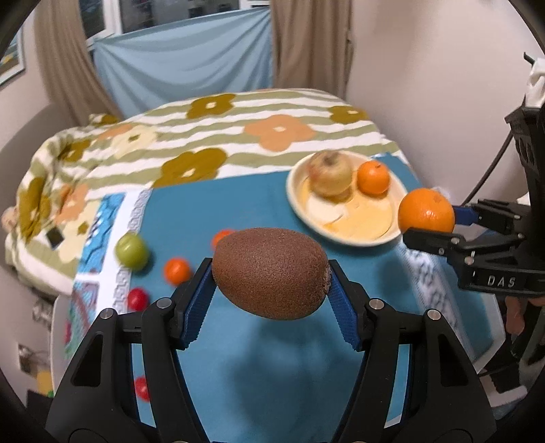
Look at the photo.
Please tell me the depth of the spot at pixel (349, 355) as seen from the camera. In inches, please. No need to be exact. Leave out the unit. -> 7
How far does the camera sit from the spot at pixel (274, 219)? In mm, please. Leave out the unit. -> 307
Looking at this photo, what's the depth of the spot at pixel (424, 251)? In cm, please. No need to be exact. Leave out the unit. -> 13
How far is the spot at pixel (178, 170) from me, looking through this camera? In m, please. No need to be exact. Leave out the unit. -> 0.68
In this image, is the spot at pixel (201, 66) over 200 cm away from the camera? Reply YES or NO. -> NO.
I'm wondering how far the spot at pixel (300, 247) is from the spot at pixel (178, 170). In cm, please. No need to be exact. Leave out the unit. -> 69
